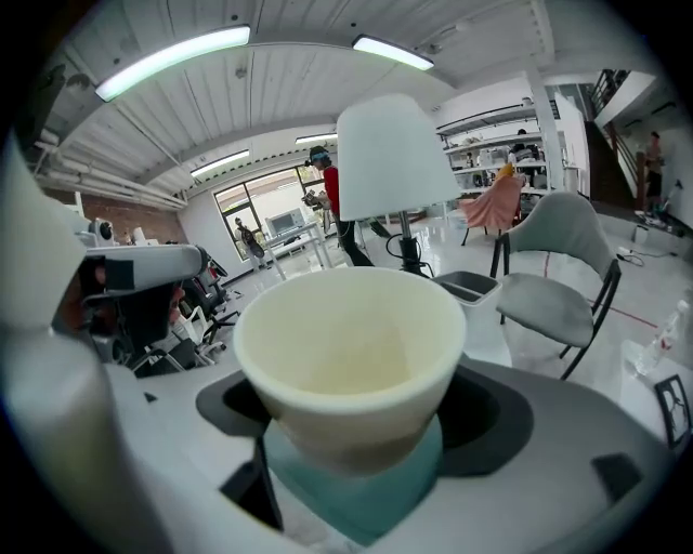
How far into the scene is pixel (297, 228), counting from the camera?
Measured from the camera, pixel (297, 228) is 2092 mm away.
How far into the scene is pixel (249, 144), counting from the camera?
Measured from the camera, pixel (249, 144) is 2546 mm away.
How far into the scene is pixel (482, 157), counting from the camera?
Measured from the camera, pixel (482, 157) is 1925 mm away.
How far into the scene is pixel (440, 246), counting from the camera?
Measured from the camera, pixel (440, 246) is 2168 mm away.
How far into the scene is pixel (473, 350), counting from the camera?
Measured from the camera, pixel (473, 350) is 182 mm away.
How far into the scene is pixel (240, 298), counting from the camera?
Measured from the camera, pixel (240, 298) is 2702 mm away.
